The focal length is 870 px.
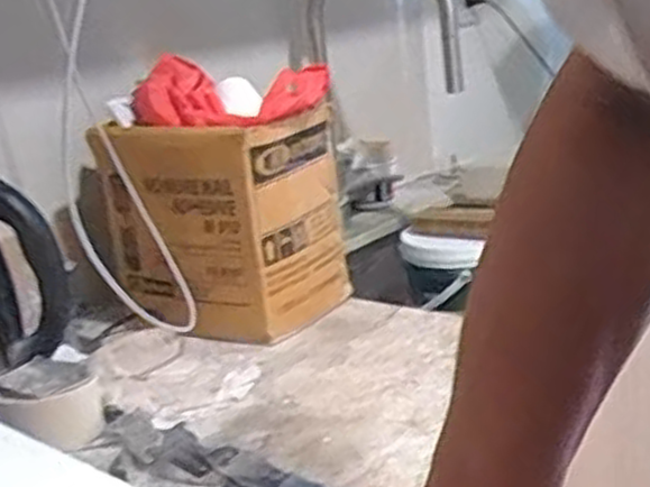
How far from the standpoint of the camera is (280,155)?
893mm

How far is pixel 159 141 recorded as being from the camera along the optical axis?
898 millimetres

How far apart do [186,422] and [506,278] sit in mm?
482

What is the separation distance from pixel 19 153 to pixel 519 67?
1086mm

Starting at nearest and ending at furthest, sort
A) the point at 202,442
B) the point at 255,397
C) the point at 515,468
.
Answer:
the point at 515,468
the point at 202,442
the point at 255,397

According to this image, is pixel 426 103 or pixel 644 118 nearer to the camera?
pixel 644 118

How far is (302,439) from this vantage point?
28.70 inches

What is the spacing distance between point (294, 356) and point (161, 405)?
158mm

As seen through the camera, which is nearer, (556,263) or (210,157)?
(556,263)

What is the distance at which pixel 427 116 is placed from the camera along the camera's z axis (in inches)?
65.29

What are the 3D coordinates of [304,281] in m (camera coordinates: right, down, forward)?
(-0.022, 0.041, 0.950)

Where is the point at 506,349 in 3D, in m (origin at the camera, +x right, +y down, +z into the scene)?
(0.072, 0.042, 0.341)

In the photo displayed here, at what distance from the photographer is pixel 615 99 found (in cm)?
34.0

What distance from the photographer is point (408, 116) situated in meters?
1.63

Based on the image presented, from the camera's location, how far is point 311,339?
0.92 metres

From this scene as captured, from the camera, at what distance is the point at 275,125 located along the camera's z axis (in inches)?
34.74

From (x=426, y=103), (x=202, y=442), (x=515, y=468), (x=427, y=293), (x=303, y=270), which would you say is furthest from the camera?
(x=426, y=103)

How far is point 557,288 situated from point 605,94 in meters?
0.08

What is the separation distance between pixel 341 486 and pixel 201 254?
0.35 metres

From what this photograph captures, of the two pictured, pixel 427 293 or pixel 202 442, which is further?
pixel 427 293

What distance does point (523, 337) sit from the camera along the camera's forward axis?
340 millimetres

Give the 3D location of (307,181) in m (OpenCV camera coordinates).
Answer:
(-0.020, -0.068, 0.960)

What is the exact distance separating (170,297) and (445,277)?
0.39 meters
